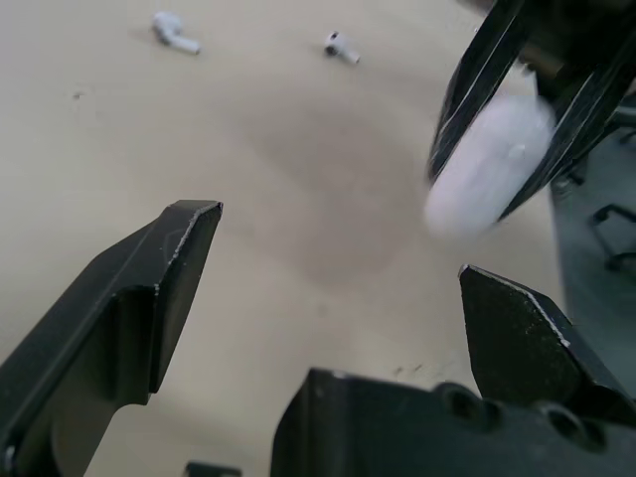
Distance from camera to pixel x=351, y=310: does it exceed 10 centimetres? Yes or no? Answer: yes
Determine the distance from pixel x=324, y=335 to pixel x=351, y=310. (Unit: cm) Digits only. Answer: 1.6
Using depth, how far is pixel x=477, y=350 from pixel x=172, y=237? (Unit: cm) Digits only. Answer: 7.3
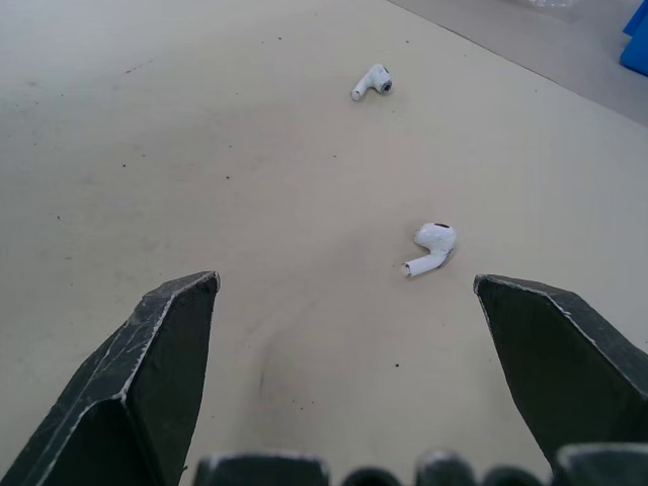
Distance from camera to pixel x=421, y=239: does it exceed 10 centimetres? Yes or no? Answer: yes
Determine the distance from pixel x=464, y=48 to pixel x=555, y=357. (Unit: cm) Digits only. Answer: 26.4
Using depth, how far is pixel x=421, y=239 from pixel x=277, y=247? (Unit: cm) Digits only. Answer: 5.6
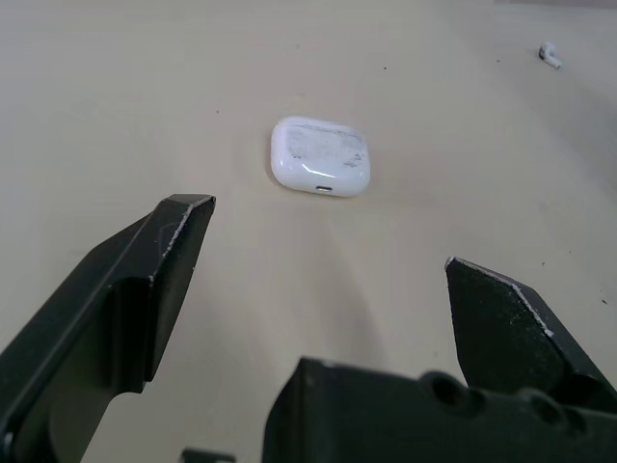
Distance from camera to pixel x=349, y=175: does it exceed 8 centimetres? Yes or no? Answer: yes
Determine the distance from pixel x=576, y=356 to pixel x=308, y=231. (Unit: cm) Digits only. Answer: 10.8
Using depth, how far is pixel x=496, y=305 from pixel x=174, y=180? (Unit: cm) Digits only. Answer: 13.9
